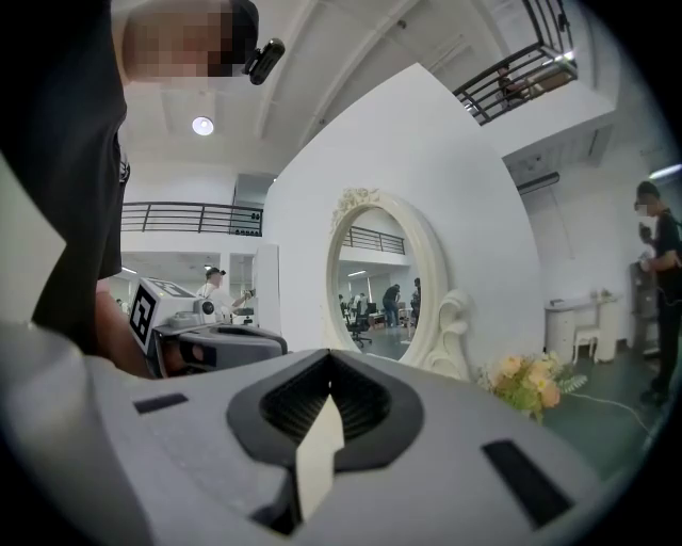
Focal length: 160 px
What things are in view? Oval mirror, flowers, railings, people, white desk, stool, grippers
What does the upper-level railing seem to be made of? It seems to be made of dark metal.
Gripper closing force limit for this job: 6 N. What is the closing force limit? The closing force limit is 6 N.
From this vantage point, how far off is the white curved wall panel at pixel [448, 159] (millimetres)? It's 318mm away.
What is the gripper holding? It seems to be holding a thin, flat, cream-coloured piece between its black jaws.
